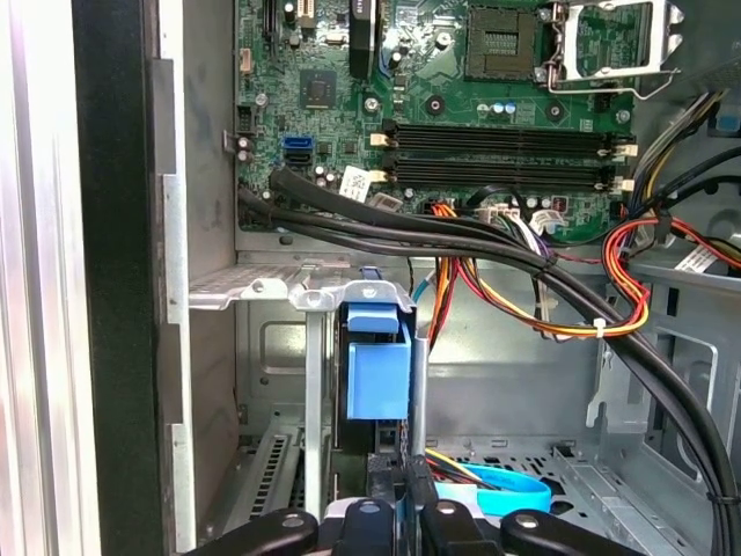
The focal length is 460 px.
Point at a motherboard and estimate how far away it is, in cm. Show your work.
Pixel: (405, 104)
Opposite edges: (236, 121), (630, 121)
Span in the image = 630 - 236 = 394 px
Actual span ≈ 24.1 cm
Distance from the camera = focal length · actual span / span in the image = 460 · 24.1 / 394 = 28.1 cm
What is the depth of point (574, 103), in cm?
28.2
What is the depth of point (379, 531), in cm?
9.8
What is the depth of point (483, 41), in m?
0.274
